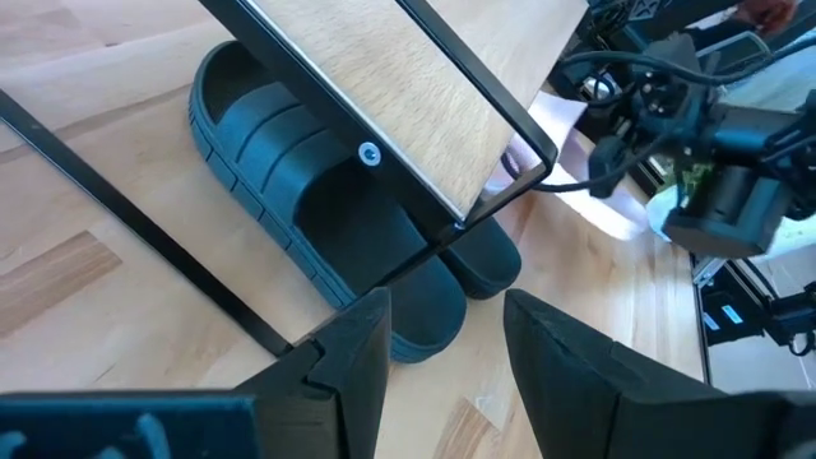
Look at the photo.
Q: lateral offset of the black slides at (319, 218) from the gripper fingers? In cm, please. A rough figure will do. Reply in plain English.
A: It comes to 7 cm to the left.
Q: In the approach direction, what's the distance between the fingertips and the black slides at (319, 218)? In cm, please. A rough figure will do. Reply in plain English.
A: 14 cm more.
